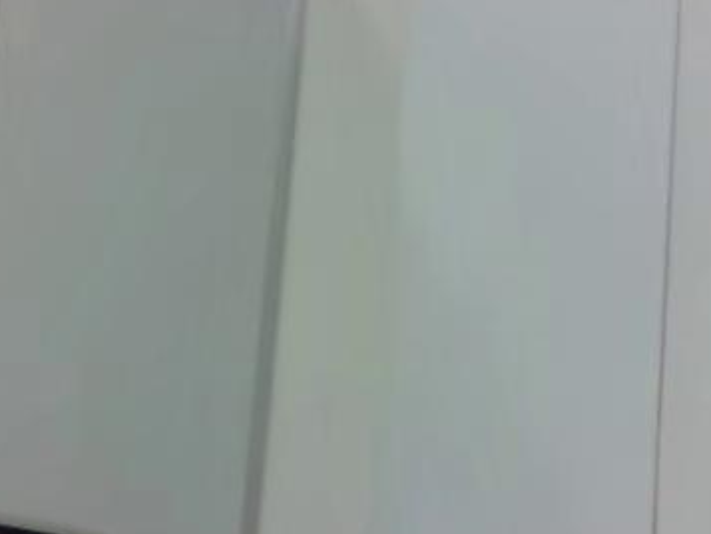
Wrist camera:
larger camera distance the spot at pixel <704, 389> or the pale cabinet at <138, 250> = pale cabinet at <138, 250>
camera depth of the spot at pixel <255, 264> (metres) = 1.36
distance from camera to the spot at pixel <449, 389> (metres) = 0.91
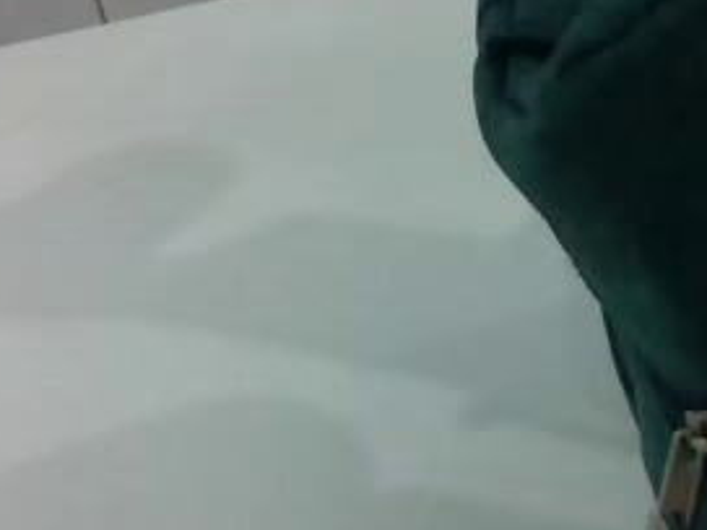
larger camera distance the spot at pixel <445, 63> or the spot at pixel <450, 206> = spot at pixel <445, 63>
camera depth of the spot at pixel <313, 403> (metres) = 0.41
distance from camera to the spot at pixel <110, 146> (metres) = 0.56
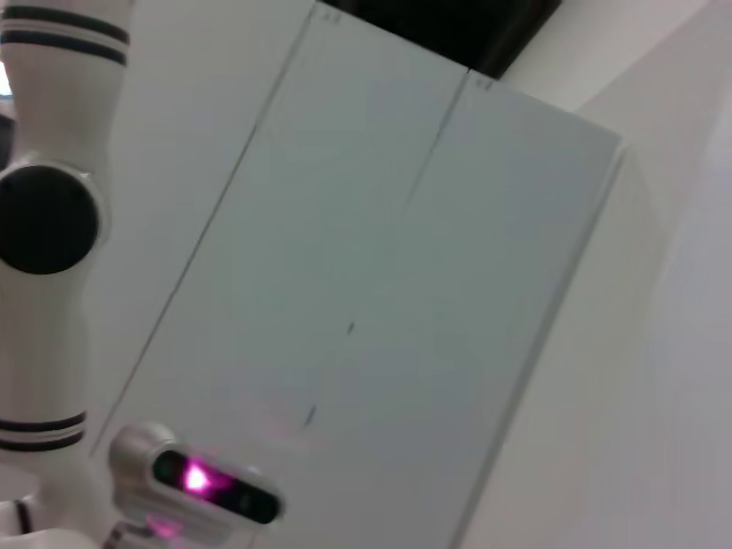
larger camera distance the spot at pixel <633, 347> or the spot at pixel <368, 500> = spot at pixel <368, 500>
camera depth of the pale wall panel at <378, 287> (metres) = 1.27
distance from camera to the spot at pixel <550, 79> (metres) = 2.11
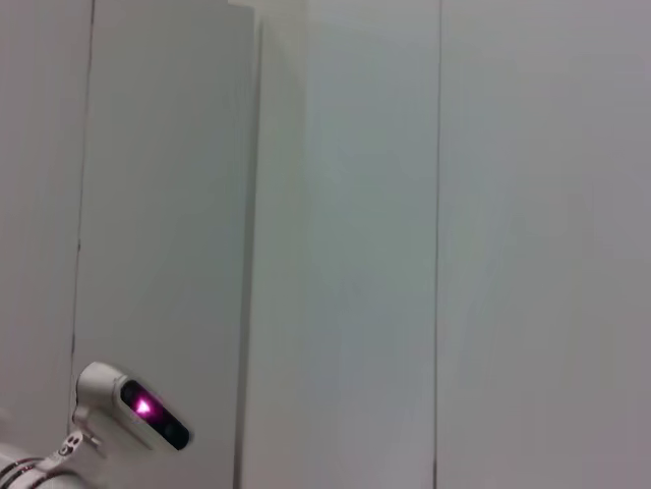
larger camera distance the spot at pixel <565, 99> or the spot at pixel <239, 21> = spot at pixel <239, 21>
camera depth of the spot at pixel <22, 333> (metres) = 1.15
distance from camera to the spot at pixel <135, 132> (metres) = 1.24
